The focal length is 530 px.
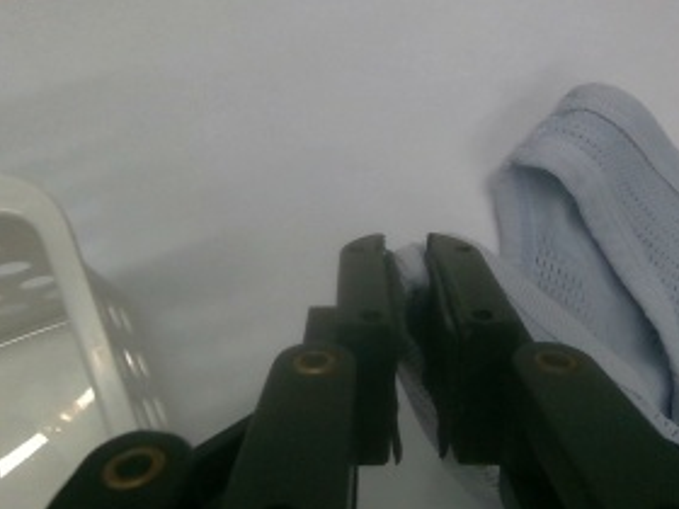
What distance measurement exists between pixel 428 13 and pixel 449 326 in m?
0.190

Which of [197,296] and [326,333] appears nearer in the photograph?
[326,333]

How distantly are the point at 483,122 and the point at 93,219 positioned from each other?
0.160 metres

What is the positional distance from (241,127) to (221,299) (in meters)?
0.068

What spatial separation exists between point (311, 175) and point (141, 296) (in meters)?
0.077

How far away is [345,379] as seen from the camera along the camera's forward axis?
0.068 metres

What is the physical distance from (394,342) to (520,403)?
21mm

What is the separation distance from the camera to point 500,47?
0.756 ft

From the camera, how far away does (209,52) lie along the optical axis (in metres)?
0.212

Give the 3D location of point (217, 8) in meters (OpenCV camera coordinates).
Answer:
(-0.050, -0.101, 0.216)

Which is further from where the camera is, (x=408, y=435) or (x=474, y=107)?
(x=474, y=107)

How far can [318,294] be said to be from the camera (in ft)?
0.652

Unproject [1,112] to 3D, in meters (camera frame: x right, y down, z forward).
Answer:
(-0.125, -0.053, 0.196)

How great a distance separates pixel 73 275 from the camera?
10.7 cm

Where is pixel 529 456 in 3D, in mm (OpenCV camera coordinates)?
(24, 25, 65)

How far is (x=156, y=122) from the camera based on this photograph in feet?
0.667

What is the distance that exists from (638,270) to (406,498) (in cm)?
12.0

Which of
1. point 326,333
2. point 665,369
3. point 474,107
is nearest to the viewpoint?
point 326,333

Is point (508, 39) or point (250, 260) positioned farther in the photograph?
point (508, 39)

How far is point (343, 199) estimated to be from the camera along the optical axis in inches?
8.15

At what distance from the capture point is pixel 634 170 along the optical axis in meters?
0.202

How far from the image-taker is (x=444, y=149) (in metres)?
0.217

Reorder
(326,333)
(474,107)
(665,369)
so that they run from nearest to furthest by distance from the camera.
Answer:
(326,333), (665,369), (474,107)
